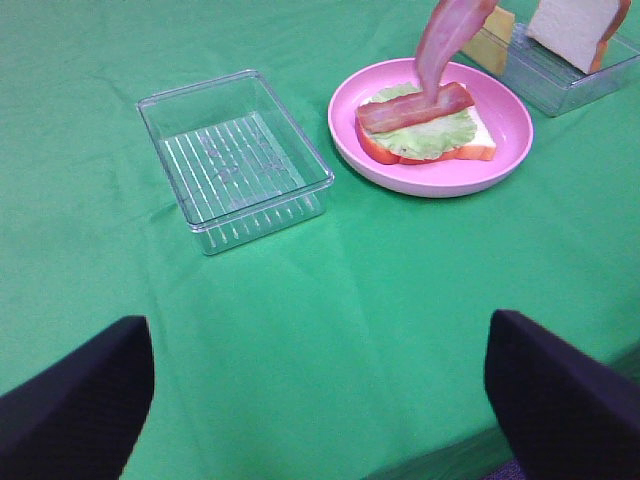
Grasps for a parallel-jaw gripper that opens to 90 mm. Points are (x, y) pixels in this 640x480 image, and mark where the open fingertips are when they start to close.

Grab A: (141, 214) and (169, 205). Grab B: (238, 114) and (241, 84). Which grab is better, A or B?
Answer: B

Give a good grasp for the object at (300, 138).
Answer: [[262, 134], [298, 120]]

